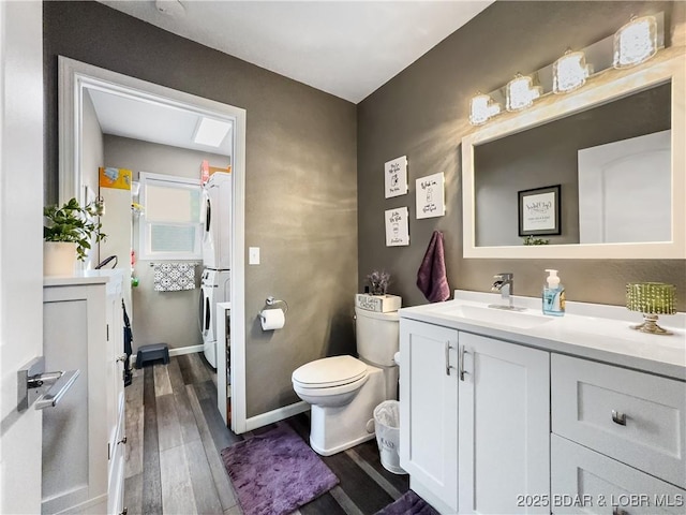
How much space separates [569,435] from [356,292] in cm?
177

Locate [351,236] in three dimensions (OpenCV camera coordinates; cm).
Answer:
(7, -18, 250)

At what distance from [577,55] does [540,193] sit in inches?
23.2

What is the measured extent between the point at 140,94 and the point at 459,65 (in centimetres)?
188

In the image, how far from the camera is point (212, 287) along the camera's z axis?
9.29ft

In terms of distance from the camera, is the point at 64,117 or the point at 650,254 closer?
the point at 650,254

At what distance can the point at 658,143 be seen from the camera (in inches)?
42.3

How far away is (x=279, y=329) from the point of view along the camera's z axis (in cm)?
212

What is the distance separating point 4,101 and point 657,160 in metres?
1.86

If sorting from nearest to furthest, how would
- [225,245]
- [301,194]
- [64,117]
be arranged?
1. [64,117]
2. [301,194]
3. [225,245]

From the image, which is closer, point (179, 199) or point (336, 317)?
point (336, 317)

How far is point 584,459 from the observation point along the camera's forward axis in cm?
83

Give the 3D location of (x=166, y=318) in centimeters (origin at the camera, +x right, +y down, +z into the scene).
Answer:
(-207, 71, 334)

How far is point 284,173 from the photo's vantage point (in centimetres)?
214

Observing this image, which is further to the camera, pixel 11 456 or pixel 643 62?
pixel 643 62

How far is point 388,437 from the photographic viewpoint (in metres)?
1.59

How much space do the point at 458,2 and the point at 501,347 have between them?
1763 millimetres

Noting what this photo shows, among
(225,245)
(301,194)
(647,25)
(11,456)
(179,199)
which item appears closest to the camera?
(11,456)

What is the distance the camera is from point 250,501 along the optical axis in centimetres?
138

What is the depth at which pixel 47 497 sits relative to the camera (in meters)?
0.91

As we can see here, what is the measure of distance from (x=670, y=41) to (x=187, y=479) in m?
2.88

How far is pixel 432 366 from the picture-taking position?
1.27m

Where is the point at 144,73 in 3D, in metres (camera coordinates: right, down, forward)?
(-1.15, -1.06, 1.64)
